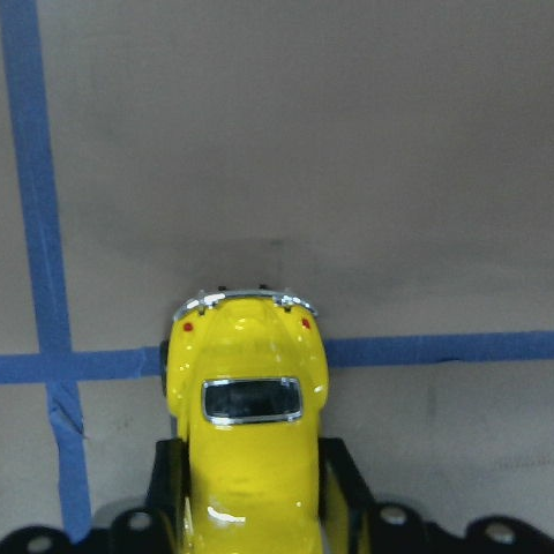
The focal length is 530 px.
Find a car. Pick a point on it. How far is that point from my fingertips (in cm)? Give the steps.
Where the fingertips would meet: pixel (250, 474), depth: about 16.0 cm
Car: pixel (245, 364), depth: about 14.3 cm
Ahead = object depth - fingertip depth = 14.3 - 16.0 = -1.7 cm
Right of the fingertips: about -0.3 cm
Down from the fingertips: about -3.6 cm
Distance = sqrt(ahead^2 + right^2 + down^2) = sqrt((-1.7)^2 + (-0.3)^2 + (-3.6)^2) = 4.0 cm
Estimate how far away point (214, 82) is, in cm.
14.7
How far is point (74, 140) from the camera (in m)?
0.15
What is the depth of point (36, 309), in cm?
16.4
